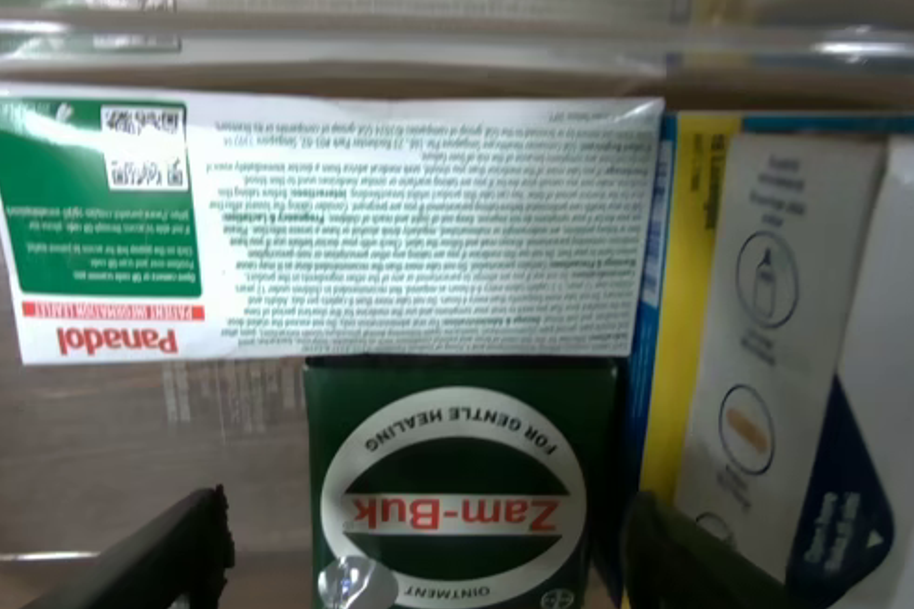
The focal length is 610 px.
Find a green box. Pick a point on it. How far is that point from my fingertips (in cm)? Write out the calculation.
Where the fingertips would meet: at (422, 520), depth ≈ 9.5 cm
Green box: at (458, 444), depth ≈ 12.5 cm
Ahead = object depth - fingertip depth = 12.5 - 9.5 = 3.0 cm
Right of the fingertips ≈ 0.7 cm
Down from the fingertips ≈ -0.5 cm
Distance = sqrt(ahead^2 + right^2 + down^2) = sqrt(3.0^2 + 0.7^2 + (-0.5)^2) = 3.1 cm
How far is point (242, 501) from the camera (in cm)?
15.7
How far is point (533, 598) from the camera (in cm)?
13.7
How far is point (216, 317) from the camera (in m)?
0.11
